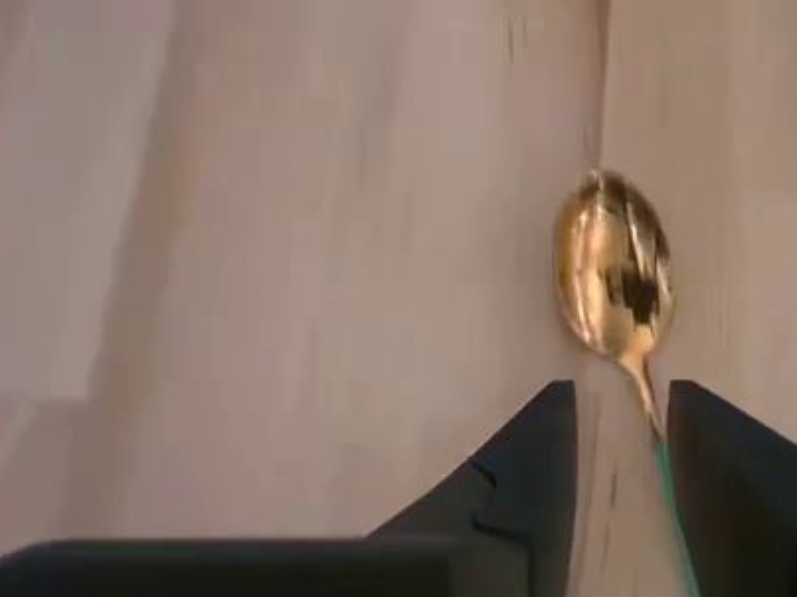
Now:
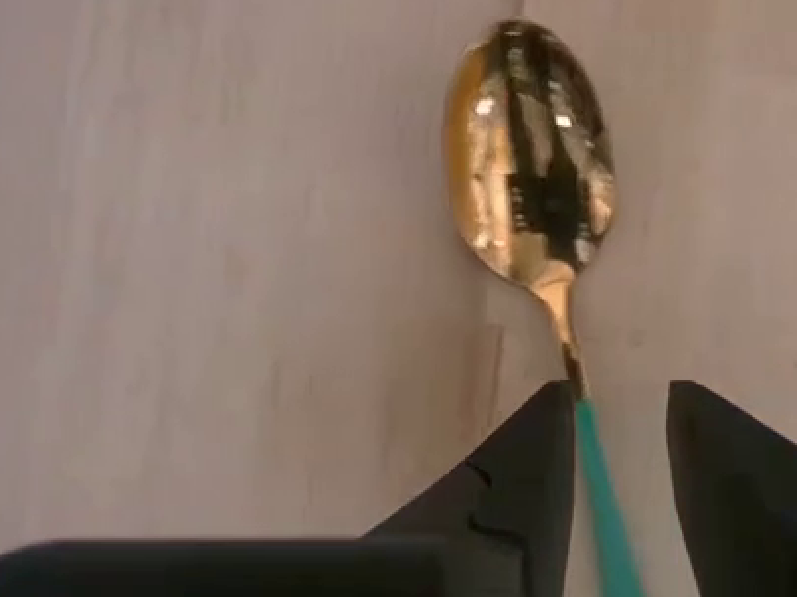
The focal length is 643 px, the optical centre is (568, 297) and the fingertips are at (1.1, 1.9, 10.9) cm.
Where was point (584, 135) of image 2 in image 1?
[649, 237]
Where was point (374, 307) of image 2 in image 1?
[503, 382]
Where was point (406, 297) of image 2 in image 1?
[527, 374]
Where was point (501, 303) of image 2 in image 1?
[597, 374]
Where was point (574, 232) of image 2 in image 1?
[649, 307]
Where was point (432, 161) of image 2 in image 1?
[543, 270]
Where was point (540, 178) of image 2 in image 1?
[620, 271]
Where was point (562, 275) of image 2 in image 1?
[642, 345]
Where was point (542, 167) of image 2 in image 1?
[621, 262]
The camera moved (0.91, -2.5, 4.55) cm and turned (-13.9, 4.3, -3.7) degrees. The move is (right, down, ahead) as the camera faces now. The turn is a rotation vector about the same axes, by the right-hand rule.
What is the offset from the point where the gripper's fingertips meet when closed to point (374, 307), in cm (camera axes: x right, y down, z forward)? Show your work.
Same point in image 1: (503, 382)
Lens distortion: small
With the camera's turn undone = (503, 382) rotated by (13.9, -4.3, 3.7) degrees = (453, 219)
Parallax in y = 219 - 307 = -88 px
Pixels from centre = 219 - 297 = -78 px
Depth = (focal length * move down - pixels from centre * move ahead) / parallax = (643 * (-2.5) - (-78) * 4.55) / (-88) = (-1607.5 - (-354.9)) / (-88) = -1252.6 / (-88) = 14.2 cm
Right of the camera = (x - centre x) * depth / focal length = (374 - 568) * 14.2 / 643 = -4.3 cm
Down from the camera = (y - centre y) * depth / focal length = (307 - 297) * 14.2 / 643 = 0.2 cm
Offset = (right, down, depth) - fingertips = (-4.3, 0.2, 14.2) - (1.1, 1.9, 10.9) = (-5.4, -1.7, 3.3) cm
Would closing now pinch that exact spot? no
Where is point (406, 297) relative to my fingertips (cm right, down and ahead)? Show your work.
Same point in image 1: (527, 374)
Lens distortion: small
With the camera's turn undone = (527, 374) rotated by (13.9, -4.3, 3.7) degrees = (478, 213)
Parallax in y = 213 - 297 = -84 px
Pixels from centre = 213 - 297 = -84 px
Depth = (focal length * move down - pixels from centre * move ahead) / parallax = (643 * (-2.5) - (-84) * 4.55) / (-84) = (-1607.5 - (-382.2)) / (-84) = -1225.3 / (-84) = 14.6 cm
Right of the camera = (x - centre x) * depth / focal length = (406 - 568) * 14.6 / 643 = -3.7 cm
Down from the camera = (y - centre y) * depth / focal length = (297 - 297) * 14.6 / 643 = 0.0 cm
Offset = (right, down, depth) - fingertips = (-3.7, 0.0, 14.6) - (1.1, 1.9, 10.9) = (-4.8, -1.9, 3.7) cm
Would closing now pinch that exact spot? no
